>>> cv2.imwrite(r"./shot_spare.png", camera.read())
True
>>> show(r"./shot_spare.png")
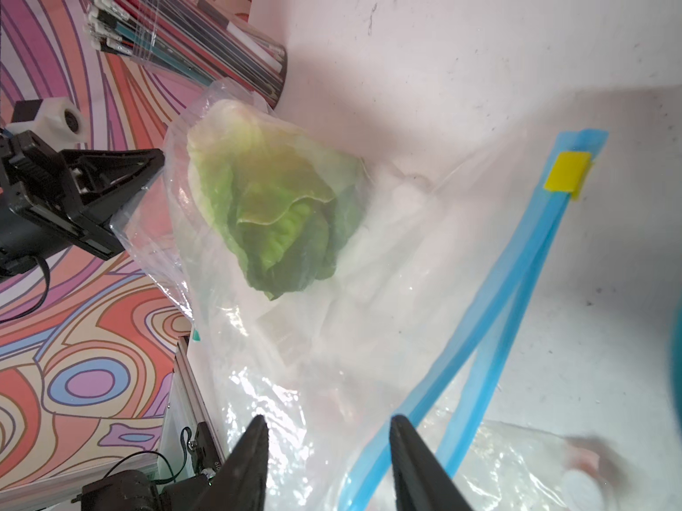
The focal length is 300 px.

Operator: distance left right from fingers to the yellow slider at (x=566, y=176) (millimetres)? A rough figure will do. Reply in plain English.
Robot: Close to 96 millimetres to the right.
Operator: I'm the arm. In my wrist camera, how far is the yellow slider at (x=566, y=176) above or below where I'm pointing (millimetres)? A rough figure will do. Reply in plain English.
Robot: Around 64 millimetres up, I think.
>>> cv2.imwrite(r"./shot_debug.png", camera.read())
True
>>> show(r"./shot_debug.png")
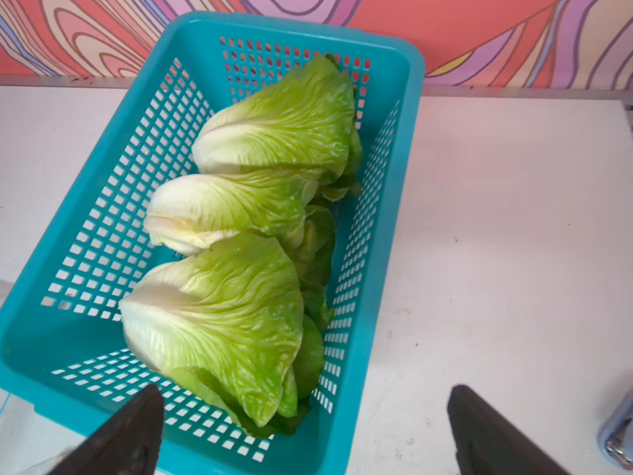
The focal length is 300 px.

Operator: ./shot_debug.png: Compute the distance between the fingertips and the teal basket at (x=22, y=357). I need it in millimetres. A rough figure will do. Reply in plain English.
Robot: 247 millimetres, roughly.
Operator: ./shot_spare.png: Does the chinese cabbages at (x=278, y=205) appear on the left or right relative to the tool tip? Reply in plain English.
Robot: Left, no doubt.
